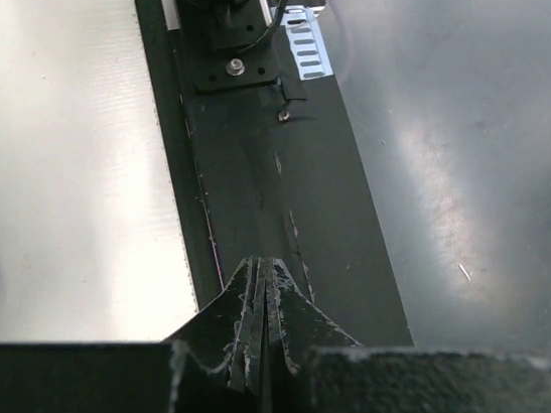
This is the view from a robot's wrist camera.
[request] If I'm looking through this camera, how far away is the spot at (77, 101)?
(a) 17 cm
(b) 65 cm
(c) 127 cm
(d) 33 cm
[reply] (d) 33 cm
[request] If I'm looking through this camera, how far away is the spot at (427, 122)?
(a) 129 cm
(b) 57 cm
(c) 86 cm
(d) 38 cm
[reply] (d) 38 cm
[request] If I'm looking through this camera, how far away is the spot at (452, 184)?
(a) 37 cm
(b) 60 cm
[reply] (a) 37 cm
[request] If I'm looking through this camera, how far away is the spot at (72, 307)?
(a) 14 cm
(b) 7 cm
(c) 61 cm
(d) 29 cm
[reply] (d) 29 cm
[request] If I'm looking through this camera, how far away is the spot at (491, 337)?
(a) 34 cm
(b) 22 cm
[reply] (a) 34 cm
[request] If I'm looking through this camera, how far away is the spot at (540, 227)?
(a) 66 cm
(b) 37 cm
(c) 117 cm
[reply] (b) 37 cm
[request] How far back from the lens is the spot at (256, 147)?
(a) 34 cm
(b) 76 cm
(c) 51 cm
[reply] (a) 34 cm
